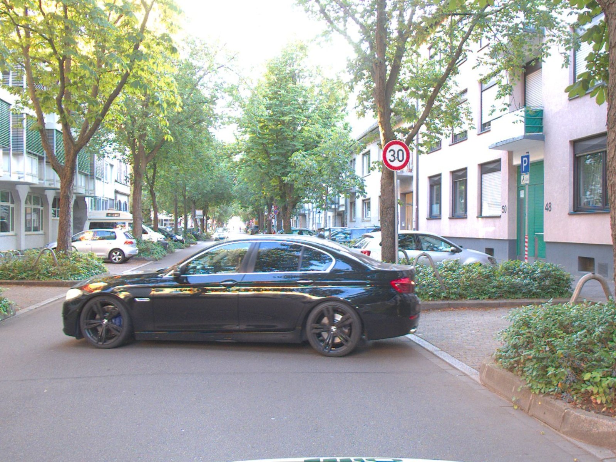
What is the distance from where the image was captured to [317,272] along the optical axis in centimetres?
776

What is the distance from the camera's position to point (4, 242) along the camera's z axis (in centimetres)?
2987

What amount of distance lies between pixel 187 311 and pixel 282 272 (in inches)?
51.0

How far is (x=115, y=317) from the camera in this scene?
8081 mm

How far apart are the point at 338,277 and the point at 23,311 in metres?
7.39

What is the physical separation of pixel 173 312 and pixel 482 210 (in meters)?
17.9

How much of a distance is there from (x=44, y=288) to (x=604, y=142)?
14.8 m

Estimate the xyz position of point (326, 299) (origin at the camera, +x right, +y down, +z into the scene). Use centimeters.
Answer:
(23, 80, 761)

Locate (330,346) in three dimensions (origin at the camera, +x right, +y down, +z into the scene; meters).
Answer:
(0.28, 1.35, 7.62)

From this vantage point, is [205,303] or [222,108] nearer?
[205,303]

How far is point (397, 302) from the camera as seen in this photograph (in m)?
7.59

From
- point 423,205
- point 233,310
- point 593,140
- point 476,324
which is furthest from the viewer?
point 423,205

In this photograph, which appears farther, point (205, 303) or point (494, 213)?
point (494, 213)

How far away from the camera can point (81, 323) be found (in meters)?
8.06

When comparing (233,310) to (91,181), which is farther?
(91,181)

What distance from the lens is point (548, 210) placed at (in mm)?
18322

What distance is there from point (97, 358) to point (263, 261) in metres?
2.29

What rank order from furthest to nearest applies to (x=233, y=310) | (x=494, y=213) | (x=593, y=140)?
(x=494, y=213)
(x=593, y=140)
(x=233, y=310)

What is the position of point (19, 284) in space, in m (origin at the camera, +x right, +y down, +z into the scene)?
(-7.64, 1.36, 16.62)

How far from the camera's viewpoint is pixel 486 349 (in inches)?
311

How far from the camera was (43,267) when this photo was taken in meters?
17.4

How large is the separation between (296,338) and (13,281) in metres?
12.0

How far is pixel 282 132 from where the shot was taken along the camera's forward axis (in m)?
37.3
